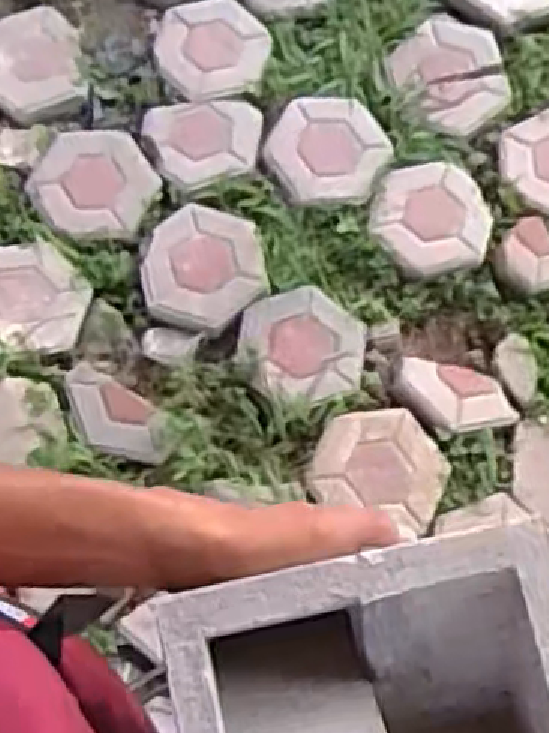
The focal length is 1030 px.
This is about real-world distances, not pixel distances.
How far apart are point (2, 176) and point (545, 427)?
96.1 cm

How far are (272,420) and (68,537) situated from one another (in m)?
1.074

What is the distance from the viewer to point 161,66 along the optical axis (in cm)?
177.1

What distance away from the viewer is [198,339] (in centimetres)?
162.9

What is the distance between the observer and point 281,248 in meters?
1.663

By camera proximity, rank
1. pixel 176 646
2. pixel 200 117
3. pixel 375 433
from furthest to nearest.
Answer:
pixel 200 117, pixel 375 433, pixel 176 646

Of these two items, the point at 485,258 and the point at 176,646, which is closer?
the point at 176,646

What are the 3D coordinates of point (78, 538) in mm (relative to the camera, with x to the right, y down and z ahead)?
(-97, 86, 509)

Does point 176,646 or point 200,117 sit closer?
point 176,646

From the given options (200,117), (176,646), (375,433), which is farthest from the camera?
(200,117)

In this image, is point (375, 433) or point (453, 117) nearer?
point (375, 433)

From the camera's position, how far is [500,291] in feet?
5.500

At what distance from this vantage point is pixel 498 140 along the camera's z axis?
1736mm

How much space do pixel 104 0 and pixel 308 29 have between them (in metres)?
0.360

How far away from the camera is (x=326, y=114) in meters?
1.745

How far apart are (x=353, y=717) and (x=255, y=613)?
0.243 ft

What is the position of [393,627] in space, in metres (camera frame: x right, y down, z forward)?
(0.059, 0.130, 0.507)

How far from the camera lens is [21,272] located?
5.368 feet

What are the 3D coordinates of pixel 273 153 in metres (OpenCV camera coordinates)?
(-0.001, -0.353, 1.716)

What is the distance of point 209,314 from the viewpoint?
163.8 centimetres

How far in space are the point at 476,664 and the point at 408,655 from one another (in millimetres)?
39

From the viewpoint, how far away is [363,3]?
1.824m

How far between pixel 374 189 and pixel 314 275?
179mm
